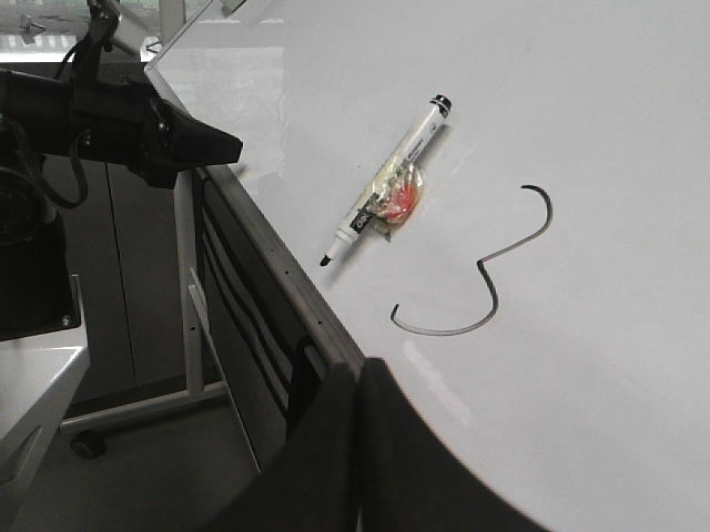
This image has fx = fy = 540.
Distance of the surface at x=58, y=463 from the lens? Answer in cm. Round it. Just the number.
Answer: 123
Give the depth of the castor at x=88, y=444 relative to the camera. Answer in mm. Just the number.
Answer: 1238
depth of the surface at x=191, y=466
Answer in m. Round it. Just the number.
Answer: 1.23
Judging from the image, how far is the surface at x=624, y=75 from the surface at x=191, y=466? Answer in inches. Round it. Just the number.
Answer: 47
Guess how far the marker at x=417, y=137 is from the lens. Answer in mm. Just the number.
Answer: 354
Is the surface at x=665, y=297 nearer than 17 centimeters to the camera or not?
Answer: No.
